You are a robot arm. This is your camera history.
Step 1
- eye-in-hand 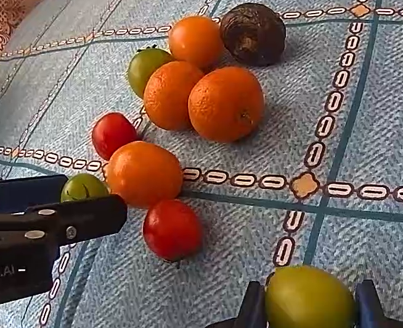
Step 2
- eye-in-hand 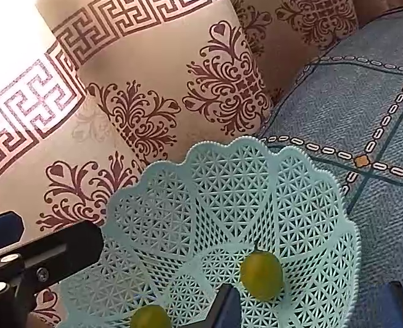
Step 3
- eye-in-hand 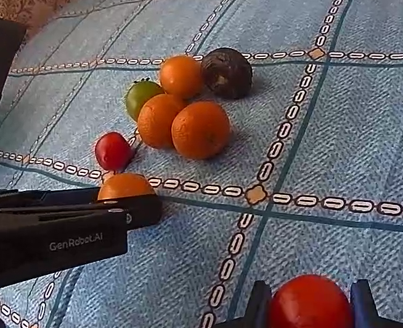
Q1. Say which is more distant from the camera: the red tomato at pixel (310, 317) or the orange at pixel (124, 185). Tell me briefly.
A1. The orange.

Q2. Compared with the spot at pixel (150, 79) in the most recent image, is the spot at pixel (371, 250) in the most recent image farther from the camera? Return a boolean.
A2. false

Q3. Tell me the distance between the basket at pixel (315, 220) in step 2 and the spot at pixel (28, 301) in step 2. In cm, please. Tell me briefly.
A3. ~18.2 centimeters

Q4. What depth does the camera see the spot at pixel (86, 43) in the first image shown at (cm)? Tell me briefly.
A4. The spot at pixel (86, 43) in the first image shown sits about 34.9 centimeters away.

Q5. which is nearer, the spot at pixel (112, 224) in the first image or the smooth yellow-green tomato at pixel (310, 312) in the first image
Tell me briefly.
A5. The smooth yellow-green tomato at pixel (310, 312) in the first image is in front.

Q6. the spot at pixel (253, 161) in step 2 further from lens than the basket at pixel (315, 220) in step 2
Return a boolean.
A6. true

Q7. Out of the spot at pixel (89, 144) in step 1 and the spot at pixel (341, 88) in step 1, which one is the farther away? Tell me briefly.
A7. Farther: the spot at pixel (89, 144) in step 1

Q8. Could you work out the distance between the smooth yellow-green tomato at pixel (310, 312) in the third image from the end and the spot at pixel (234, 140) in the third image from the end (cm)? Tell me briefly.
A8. Estimated: 11.0 centimeters.

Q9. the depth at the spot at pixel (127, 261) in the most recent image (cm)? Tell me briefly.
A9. Maybe 23.5 centimeters.

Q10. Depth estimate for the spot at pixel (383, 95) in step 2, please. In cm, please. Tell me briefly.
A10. It's about 31.8 centimeters away.

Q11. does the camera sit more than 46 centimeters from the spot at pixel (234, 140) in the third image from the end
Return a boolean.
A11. false

